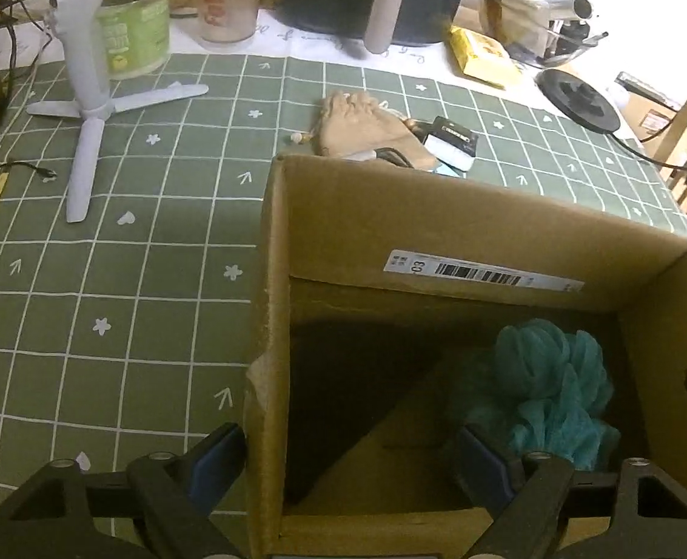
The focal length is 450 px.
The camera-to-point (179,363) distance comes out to two hundred ninety-five millimetres.
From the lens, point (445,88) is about five hundred forty-two millimetres away.
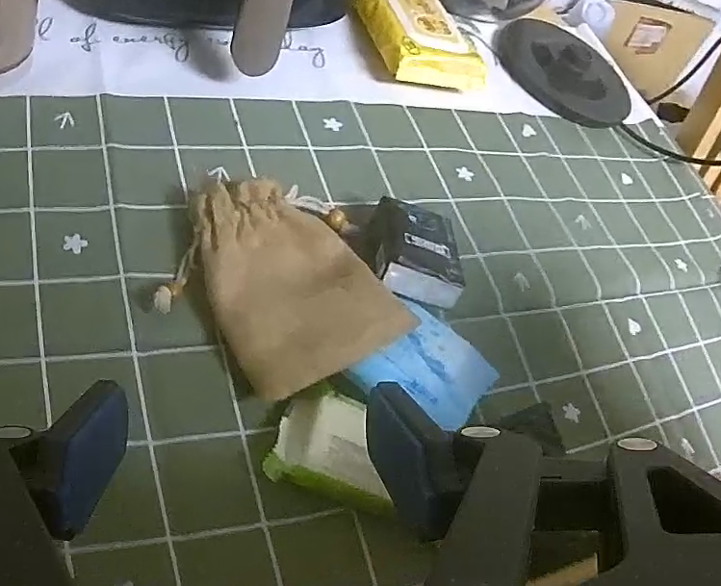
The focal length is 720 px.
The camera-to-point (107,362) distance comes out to three hundred fifty-one millimetres.
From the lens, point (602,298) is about five hundred twenty-four millimetres away.
